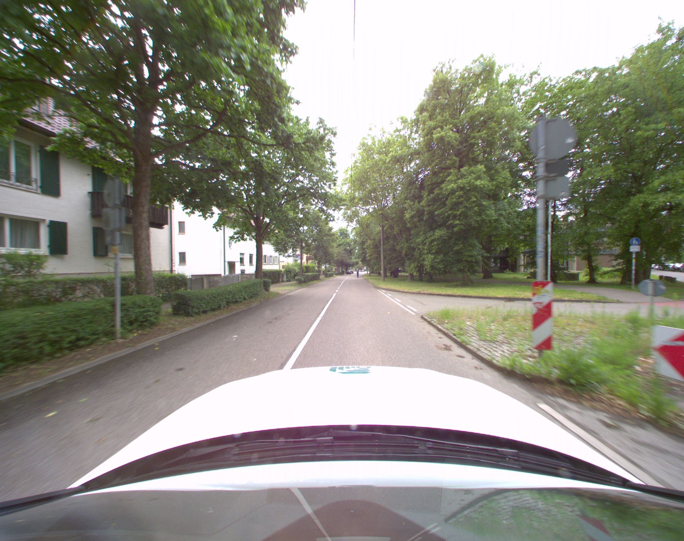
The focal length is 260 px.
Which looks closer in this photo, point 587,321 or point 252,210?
point 587,321

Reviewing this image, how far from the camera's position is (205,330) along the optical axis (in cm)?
683

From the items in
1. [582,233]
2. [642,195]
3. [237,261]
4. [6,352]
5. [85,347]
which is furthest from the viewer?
[237,261]

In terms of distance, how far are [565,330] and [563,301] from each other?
787 cm

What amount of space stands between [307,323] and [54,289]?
7726mm

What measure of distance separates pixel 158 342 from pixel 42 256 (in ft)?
24.5

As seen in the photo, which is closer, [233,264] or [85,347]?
[85,347]

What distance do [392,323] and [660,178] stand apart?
16.4 metres

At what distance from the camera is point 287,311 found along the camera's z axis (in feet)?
32.5

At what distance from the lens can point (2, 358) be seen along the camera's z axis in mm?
3567

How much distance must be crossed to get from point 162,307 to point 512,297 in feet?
46.1

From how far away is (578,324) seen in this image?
6.00 meters

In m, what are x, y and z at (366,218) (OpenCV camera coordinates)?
(3.74, -9.27, 47.64)

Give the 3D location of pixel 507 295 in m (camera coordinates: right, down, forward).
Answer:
(7.98, 1.29, 12.73)

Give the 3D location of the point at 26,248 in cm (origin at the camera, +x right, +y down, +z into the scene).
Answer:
(-1232, -79, 983)

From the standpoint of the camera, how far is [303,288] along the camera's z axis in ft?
76.0

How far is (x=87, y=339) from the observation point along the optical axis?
4.83 m

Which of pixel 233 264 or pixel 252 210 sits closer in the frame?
pixel 252 210

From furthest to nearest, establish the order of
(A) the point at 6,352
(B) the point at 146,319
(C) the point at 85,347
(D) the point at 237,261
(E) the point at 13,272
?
(D) the point at 237,261, (E) the point at 13,272, (B) the point at 146,319, (C) the point at 85,347, (A) the point at 6,352

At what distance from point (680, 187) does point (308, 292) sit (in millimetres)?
21005

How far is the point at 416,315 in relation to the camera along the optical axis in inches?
334

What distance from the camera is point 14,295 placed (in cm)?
732

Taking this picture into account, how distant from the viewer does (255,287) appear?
12980 millimetres
